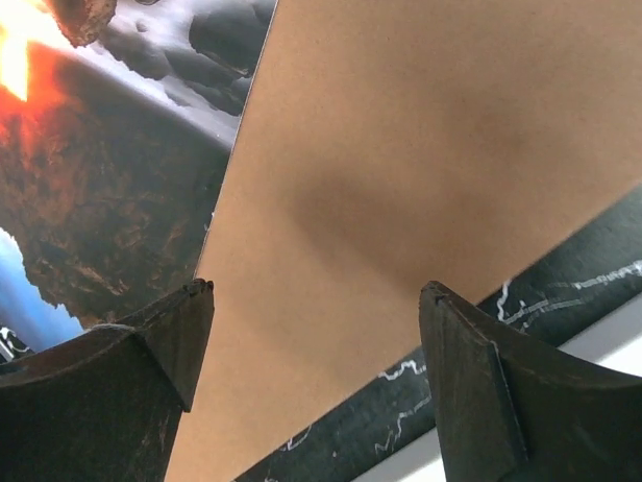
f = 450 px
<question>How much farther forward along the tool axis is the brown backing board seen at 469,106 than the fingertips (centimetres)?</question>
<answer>about 5 centimetres</answer>
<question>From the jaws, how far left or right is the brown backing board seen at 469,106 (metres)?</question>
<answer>0.05 metres to the right</answer>
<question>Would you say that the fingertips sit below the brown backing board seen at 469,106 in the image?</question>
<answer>yes</answer>
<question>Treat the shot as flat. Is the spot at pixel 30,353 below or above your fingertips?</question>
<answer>below</answer>
